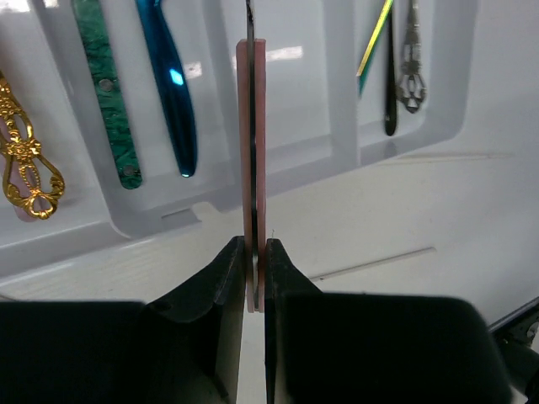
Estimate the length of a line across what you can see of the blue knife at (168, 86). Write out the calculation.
Physical size ≈ 1.6 cm
Endpoints: (158, 89), (186, 82)
Size in the image = √((186 - 158)² + (89 - 82)²) = 29 px
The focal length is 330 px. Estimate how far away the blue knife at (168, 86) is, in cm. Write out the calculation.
Distance from the camera = focal length × physical size / size in the image = 330 × 1.6 / 29 = 18.2 cm
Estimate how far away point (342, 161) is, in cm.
23.9
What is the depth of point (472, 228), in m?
0.37
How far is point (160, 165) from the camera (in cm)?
19.9
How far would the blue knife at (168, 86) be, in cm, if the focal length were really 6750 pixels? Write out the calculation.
Distance from the camera = focal length × physical size / size in the image = 6750 × 1.6 / 29 = 372.4 cm
